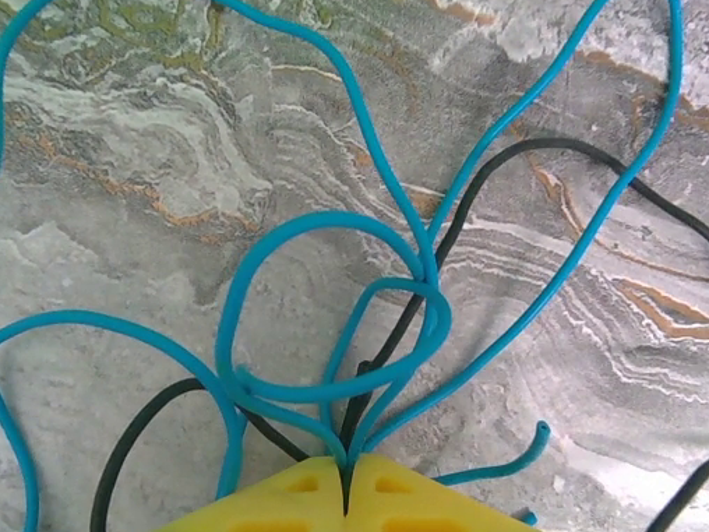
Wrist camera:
Compute the depth of the surface at x=230, y=116 in camera coordinates.
I'd estimate 94 mm.
depth from camera for the surface at x=239, y=27
Approximately 95 mm.
Depth reading at the surface at x=599, y=78?
105 mm, roughly.
So how far is the surface at x=514, y=45 from the surface at x=578, y=190?
29 mm
Estimate the real-world distance between the surface at x=230, y=116 and the surface at x=599, y=78.
Close to 69 mm.
What's the z-distance of the surface at x=514, y=45 from the camera?
The surface at x=514, y=45 sits about 103 mm away.
From this vantage point, how far off is the surface at x=578, y=190?
The camera is 104 mm from the surface at x=578, y=190.
What's the depth to the surface at x=411, y=252?
The camera is 97 mm from the surface at x=411, y=252.
